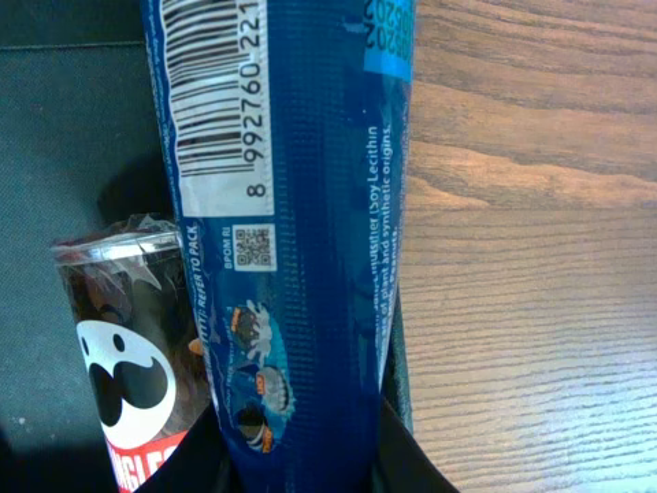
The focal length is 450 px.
How far from the camera would you say the spot at pixel (221, 270) is?
A: 60 millimeters
B: 95 millimeters
A: 60 millimeters
How far from the camera would you say the spot at pixel (463, 162) is?
A: 402 millimeters
B: 199 millimeters
B: 199 millimeters
How far from the camera would you say the spot at pixel (572, 211) is?
A: 223 millimeters
B: 113 millimeters
A: 223 millimeters
How far from the camera would you say the spot at pixel (129, 166) is?
A: 297 millimeters
B: 74 millimeters
C: 148 millimeters
C: 148 millimeters
